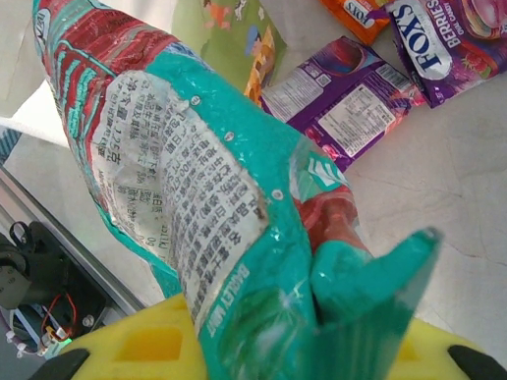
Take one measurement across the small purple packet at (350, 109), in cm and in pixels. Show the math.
True size ≈ 11.1 cm
Edge pixels: (307, 60), (377, 140)
Size in the image = sqrt((377 - 307)^2 + (140 - 60)^2) = 106 px
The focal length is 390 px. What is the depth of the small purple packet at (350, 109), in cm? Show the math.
Distance from the camera = focal length * true size / size in the image = 390 * 11.1 / 106 = 40.8 cm
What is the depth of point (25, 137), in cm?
64.0
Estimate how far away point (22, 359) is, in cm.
51.3
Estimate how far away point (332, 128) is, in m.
0.38
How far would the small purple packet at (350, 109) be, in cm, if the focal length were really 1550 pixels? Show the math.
Distance from the camera = focal length * true size / size in the image = 1550 * 11.1 / 106 = 162.3 cm
